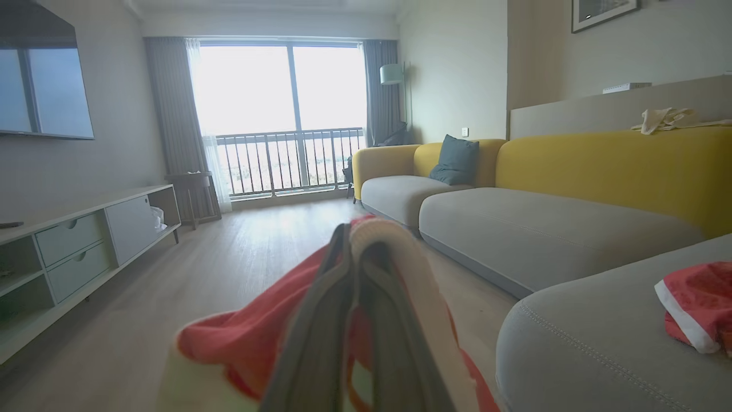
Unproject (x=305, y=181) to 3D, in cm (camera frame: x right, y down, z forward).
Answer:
(-75.1, -21.6, 359.9)

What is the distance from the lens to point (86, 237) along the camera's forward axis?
120.6 cm

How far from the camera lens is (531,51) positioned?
2.12 metres

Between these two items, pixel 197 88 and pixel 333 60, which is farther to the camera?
pixel 333 60

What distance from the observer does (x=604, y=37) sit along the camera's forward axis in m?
1.64

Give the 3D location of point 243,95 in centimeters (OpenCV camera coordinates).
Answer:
(-137.7, -117.0, 319.3)

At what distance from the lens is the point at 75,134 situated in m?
1.49

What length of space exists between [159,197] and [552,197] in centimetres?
257.1

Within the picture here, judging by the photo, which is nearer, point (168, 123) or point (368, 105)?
point (168, 123)

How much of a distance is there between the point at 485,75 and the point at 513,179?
3.442 feet

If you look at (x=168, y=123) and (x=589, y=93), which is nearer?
(x=589, y=93)

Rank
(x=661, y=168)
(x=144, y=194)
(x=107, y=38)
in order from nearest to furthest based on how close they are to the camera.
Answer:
(x=661, y=168)
(x=144, y=194)
(x=107, y=38)

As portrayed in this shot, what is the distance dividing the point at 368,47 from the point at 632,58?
8.922 ft

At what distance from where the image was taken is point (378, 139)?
371.8 centimetres

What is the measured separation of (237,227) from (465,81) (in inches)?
97.97

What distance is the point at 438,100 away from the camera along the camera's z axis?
9.654ft

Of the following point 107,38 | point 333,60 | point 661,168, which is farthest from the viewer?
point 333,60

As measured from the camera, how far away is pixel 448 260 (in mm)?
1585

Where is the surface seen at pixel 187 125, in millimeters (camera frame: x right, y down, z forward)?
(-1835, -754, 2887)

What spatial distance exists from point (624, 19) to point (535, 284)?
5.554ft

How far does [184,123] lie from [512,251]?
10.426 feet

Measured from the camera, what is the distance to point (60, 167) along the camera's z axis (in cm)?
147.9

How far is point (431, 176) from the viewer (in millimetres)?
2289
